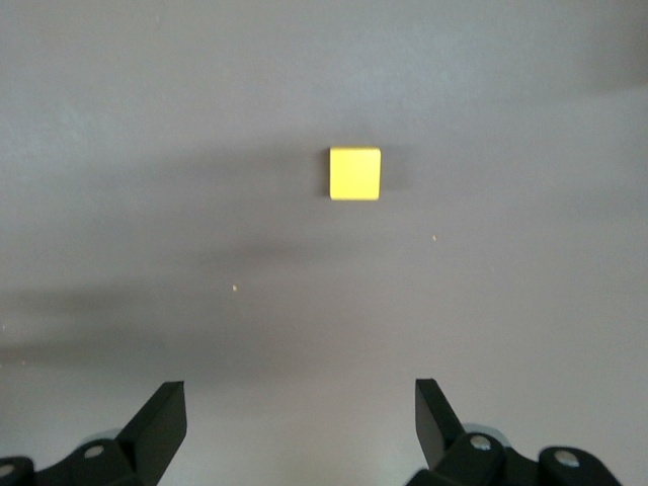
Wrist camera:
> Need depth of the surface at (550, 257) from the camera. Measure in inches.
18.1 in
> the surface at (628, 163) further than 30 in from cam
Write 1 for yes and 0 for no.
0
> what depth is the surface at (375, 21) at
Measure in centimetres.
38.7 cm
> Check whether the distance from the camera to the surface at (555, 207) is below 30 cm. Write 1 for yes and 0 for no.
0
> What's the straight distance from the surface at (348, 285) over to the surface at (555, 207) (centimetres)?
25.2 cm
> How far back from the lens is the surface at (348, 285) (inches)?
18.7 in
